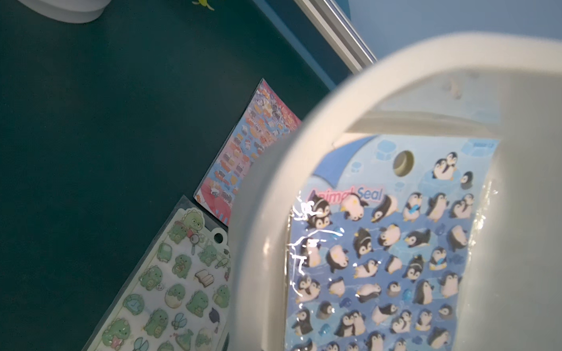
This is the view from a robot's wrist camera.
The real-world distance between the surface at x=187, y=260 and the surface at x=439, y=143 is approximately 192 millimeters.
The straight-line distance between the surface at x=131, y=170 and the surface at x=22, y=113 is 84 millimeters.
Comparing how far the surface at x=46, y=315 and the surface at x=214, y=288 are from the camera, the farther is the surface at x=214, y=288.
From where the picture was taken, the surface at x=22, y=113 is about 174 millimeters away.
In camera coordinates, the surface at x=187, y=260 has a depth of 217 millimeters.
Between the surface at x=131, y=170 and the surface at x=62, y=344, the greater distance from the camera belongs to the surface at x=131, y=170.
Relative to the camera, the surface at x=439, y=143 sits at a depth of 112 millimeters.
The surface at x=46, y=315 lies at a distance from the surface at x=214, y=288 of about 122 millimeters.
